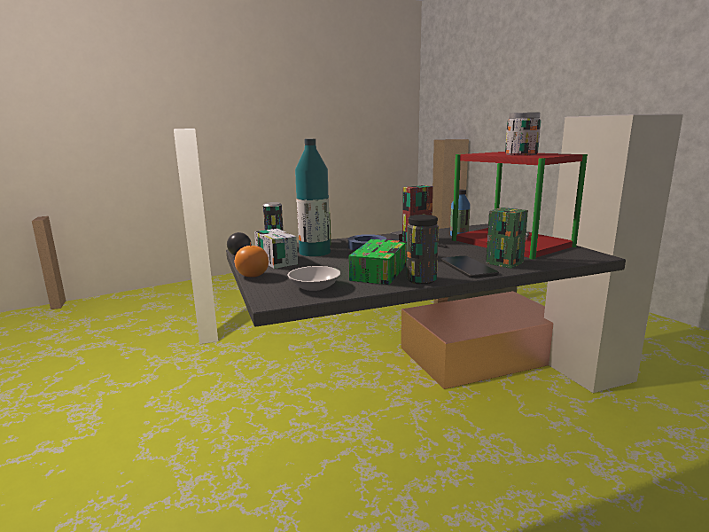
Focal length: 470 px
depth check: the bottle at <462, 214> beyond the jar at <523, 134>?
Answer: Yes
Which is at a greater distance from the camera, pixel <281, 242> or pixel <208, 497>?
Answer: pixel <208, 497>
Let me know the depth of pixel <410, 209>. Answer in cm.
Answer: 138
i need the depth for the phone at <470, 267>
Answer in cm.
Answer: 113
